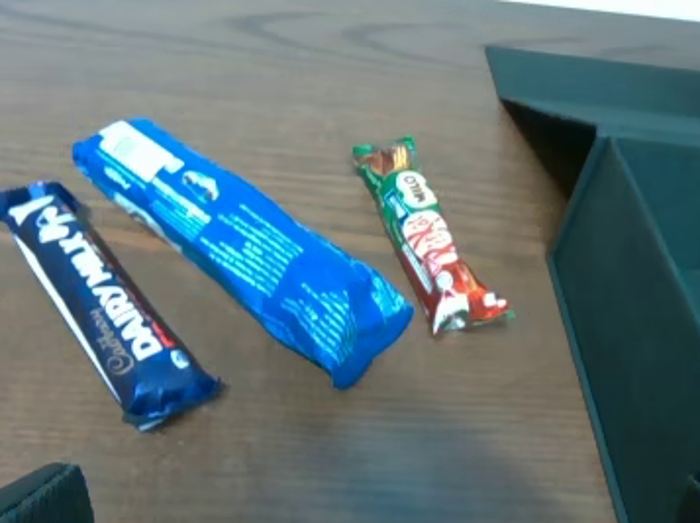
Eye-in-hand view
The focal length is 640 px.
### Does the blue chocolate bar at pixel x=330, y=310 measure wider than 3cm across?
Yes.

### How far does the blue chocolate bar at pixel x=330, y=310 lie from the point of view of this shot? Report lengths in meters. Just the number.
0.256

